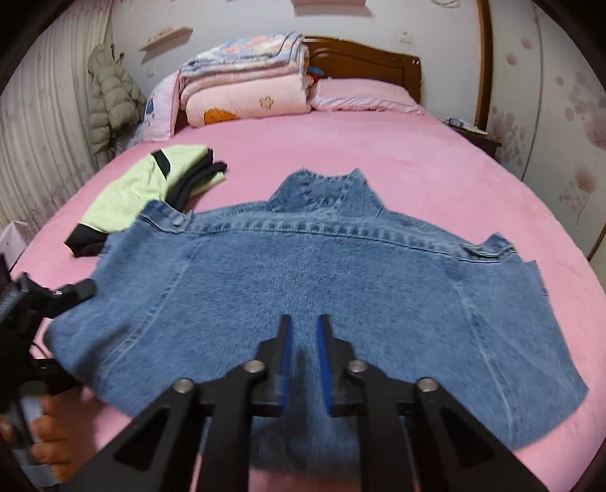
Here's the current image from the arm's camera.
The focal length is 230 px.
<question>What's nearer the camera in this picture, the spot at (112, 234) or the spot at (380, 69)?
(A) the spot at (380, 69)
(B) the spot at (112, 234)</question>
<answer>B</answer>
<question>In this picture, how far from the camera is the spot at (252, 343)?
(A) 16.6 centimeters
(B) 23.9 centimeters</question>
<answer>A</answer>
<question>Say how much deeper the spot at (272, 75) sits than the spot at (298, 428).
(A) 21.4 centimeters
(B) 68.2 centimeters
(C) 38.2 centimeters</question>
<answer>B</answer>
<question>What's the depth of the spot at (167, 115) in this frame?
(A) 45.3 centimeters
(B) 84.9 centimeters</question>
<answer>B</answer>
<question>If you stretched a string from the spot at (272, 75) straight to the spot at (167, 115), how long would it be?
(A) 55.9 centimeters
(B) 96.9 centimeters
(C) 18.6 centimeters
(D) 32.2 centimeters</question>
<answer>A</answer>
